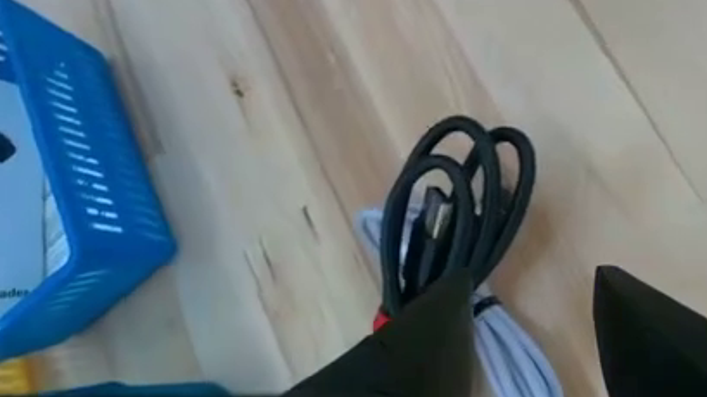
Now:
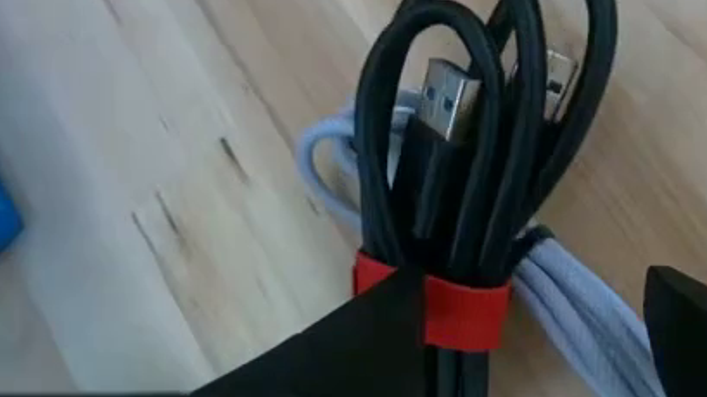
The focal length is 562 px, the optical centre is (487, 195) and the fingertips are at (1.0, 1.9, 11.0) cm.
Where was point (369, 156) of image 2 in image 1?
[388, 247]
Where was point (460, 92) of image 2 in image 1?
[440, 212]
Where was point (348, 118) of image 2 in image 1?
[380, 217]
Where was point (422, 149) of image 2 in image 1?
[416, 239]
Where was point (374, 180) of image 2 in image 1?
[390, 262]
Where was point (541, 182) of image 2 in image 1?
[491, 261]
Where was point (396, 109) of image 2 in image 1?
[407, 208]
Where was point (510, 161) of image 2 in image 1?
[476, 249]
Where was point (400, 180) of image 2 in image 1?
[409, 257]
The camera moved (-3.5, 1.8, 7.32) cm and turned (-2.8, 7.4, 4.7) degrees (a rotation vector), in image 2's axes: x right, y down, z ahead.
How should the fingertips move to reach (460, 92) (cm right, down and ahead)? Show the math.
Match in image 1: (440, 212)
Lens distortion: small
Without the rotation = (440, 212) rotated by (2.8, -7.4, -4.7) degrees = (366, 191)
Shift in y = 191 - 92 = 99 px
Pixels from centre = 191 - 195 = -4 px
Depth = (focal length * move down - pixels from centre * move ahead) / shift = (562 * 1.8 - (-4) * 7.32) / 99 = (1011.6 - (-29.28)) / 99 = 1040.88 / 99 = 10.5 cm
Right of the camera = (x - centre x) * depth / focal length = (460 - 487) * 10.5 / 562 = -0.5 cm
Down from the camera = (y - centre y) * depth / focal length = (92 - 195) * 10.5 / 562 = -1.9 cm
Offset = (right, down, depth) - fingertips = (-0.5, -1.9, 10.5) - (1.0, 1.9, 11.0) = (-1.5, -3.8, -0.5) cm
If I closed now, would that point be between the fingertips? no
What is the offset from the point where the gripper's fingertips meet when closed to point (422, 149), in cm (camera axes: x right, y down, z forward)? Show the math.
Match in image 1: (416, 239)
Lens distortion: small
Without the rotation = (416, 239) rotated by (2.8, -7.4, -4.7) degrees = (344, 221)
Shift in x = 344 - 422 = -78 px
Pixels from centre = 344 - 487 = -143 px
Depth = (focal length * move right - pixels from centre * move ahead) / shift = (562 * (-3.5) - (-143) * 7.32) / (-78) = (-1967 - (-1046.76)) / (-78) = -920.24 / (-78) = 11.8 cm
Right of the camera = (x - centre x) * depth / focal length = (422 - 487) * 11.8 / 562 = -1.4 cm
Down from the camera = (y - centre y) * depth / focal length = (149 - 195) * 11.8 / 562 = -1.0 cm
Offset = (right, down, depth) - fingertips = (-1.4, -1.0, 11.8) - (1.0, 1.9, 11.0) = (-2.4, -2.9, 0.8) cm
If I closed now, would that point be between the fingertips? no
